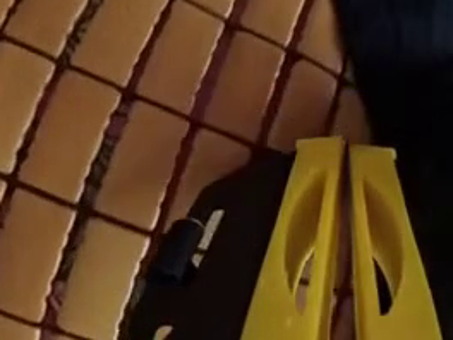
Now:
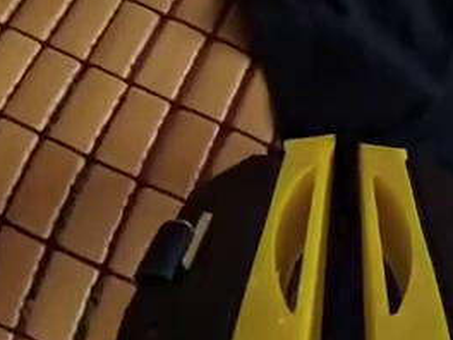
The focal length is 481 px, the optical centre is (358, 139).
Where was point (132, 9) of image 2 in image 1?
out of view
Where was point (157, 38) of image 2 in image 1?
out of view
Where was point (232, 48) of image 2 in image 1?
out of view
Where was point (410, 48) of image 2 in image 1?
out of view
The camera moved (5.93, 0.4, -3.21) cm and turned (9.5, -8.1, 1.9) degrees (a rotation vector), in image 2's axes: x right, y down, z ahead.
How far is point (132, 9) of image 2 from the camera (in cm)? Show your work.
Match in image 1: out of view, so can't triangulate
Estimated depth ≈ 21.0 cm
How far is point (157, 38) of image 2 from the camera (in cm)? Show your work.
Match in image 1: out of view, so can't triangulate
Estimated depth ≈ 21.0 cm
